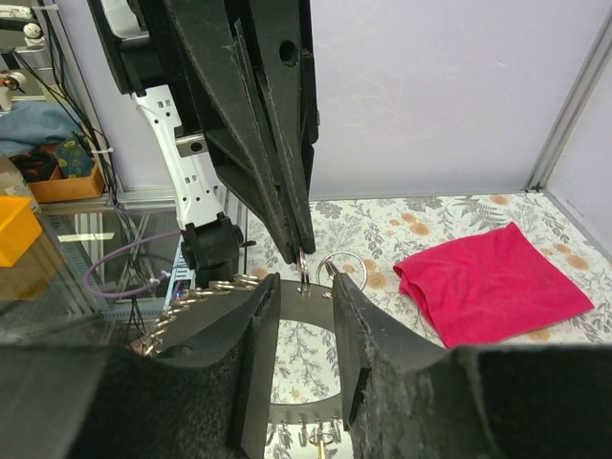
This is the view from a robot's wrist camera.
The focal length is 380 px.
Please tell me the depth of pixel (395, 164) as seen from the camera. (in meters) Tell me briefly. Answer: Pixel (395, 164) appears at a camera distance of 0.888 m.
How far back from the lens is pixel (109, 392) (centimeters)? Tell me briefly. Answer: The estimated depth of pixel (109, 392) from the camera is 3.3 cm.
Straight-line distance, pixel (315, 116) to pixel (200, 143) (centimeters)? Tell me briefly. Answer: From pixel (315, 116) to pixel (200, 143) it is 6.4 cm.
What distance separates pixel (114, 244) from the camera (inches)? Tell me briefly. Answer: The z-distance from the camera to pixel (114, 244) is 28.8 in.
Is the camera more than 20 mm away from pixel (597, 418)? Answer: Yes
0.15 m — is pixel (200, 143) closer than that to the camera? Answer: No
